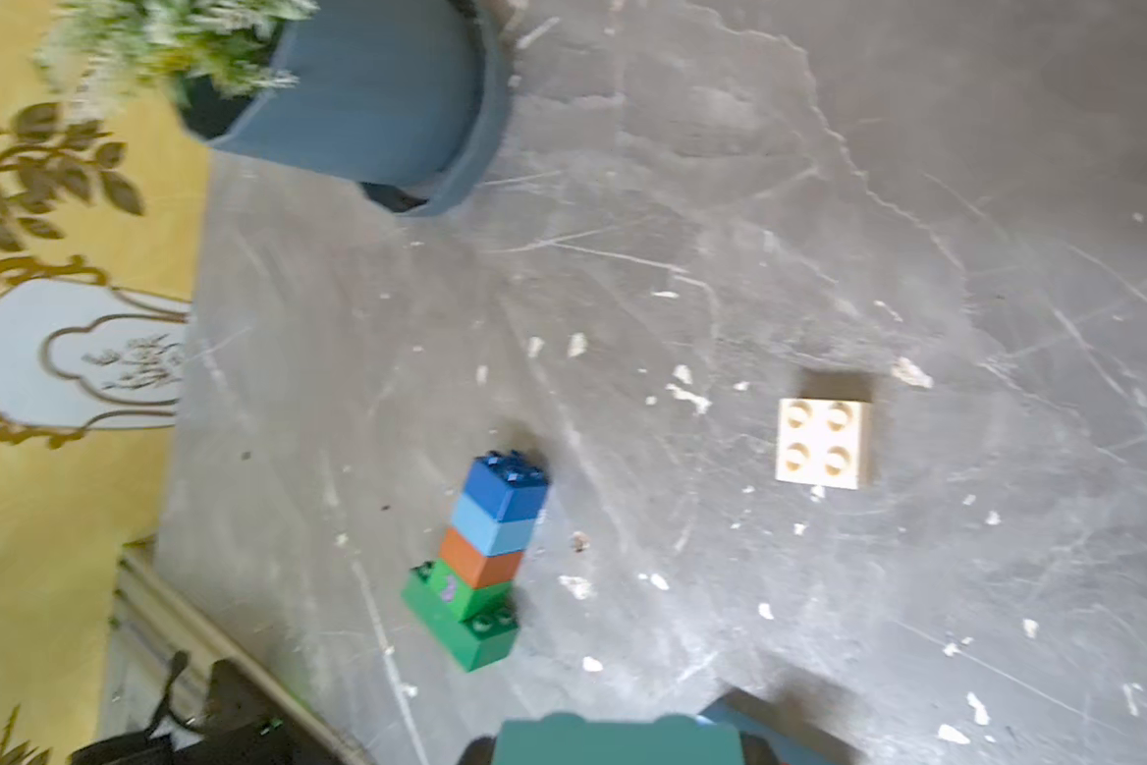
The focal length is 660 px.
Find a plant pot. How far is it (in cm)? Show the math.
Pixel: (390, 112)
Opposite edges: (281, 26), (488, 164)
Apparent size = √((488 - 281)² + (164 - 26)²) = 249 px
True size ≈ 12.7 cm
Depth = focal length · true size / apparent size = 660 · 12.7 / 249 = 33.7 cm
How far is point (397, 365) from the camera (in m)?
0.437
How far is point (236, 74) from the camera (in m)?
0.295
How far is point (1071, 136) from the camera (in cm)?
24.1
